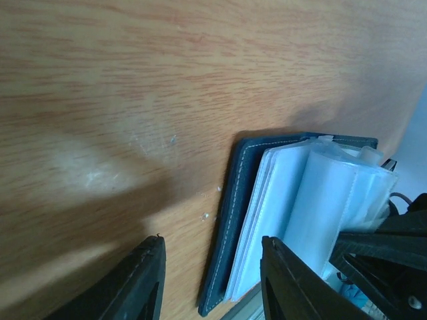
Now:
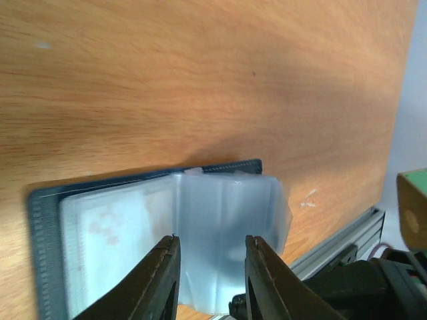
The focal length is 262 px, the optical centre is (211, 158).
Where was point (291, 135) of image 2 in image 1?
[363, 82]
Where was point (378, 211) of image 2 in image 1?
[391, 160]
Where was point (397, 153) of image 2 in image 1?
[425, 101]
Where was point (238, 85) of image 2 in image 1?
[340, 11]
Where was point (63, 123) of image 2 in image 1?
[147, 59]
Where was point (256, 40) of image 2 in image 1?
out of view
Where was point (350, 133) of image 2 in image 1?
[402, 80]
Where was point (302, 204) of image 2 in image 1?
hidden
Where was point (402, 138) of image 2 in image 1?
out of view
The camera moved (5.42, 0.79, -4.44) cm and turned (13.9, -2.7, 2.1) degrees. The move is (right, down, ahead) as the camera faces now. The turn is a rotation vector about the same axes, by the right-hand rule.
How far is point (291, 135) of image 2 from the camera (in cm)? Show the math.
In image 1: (363, 82)
Lens distortion: small
Without the rotation = (363, 82) rotated by (-13.9, 2.7, -2.1) degrees = (371, 141)
Shift in x = 371 - 291 = 80 px
Pixels from centre = 371 - 211 = 160 px
Depth = (focal length * move right - pixels from centre * move ahead) / shift = (262 * 5.42 - 160 * (-4.44)) / 80 = (1420.04 - (-710.4)) / 80 = 2130.44 / 80 = 26.6 cm
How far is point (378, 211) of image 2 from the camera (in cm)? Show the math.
In image 1: (391, 160)
Lens distortion: small
Without the rotation = (391, 160) rotated by (-13.9, 2.7, -2.1) degrees = (417, 219)
Shift in x = 417 - 378 = 39 px
Pixels from centre = 417 - 211 = 206 px
Depth = (focal length * move right - pixels from centre * move ahead) / shift = (262 * 5.42 - 206 * (-4.44)) / 39 = (1420.04 - (-914.64)) / 39 = 2334.68 / 39 = 59.9 cm
